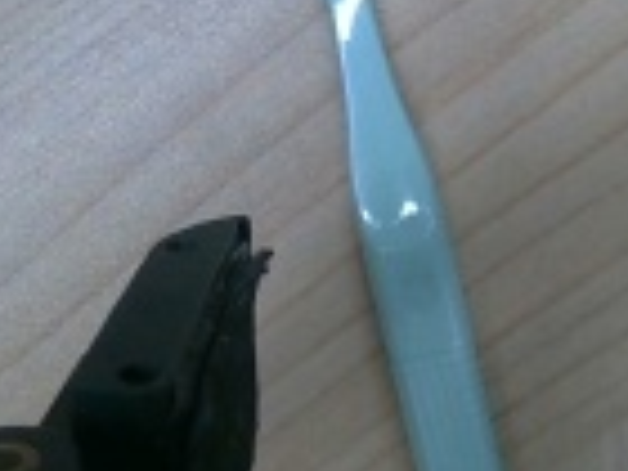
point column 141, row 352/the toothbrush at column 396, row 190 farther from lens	The toothbrush at column 396, row 190
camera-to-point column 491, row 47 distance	14.1 cm
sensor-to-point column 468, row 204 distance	14.4 cm
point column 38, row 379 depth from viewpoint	15.3 cm
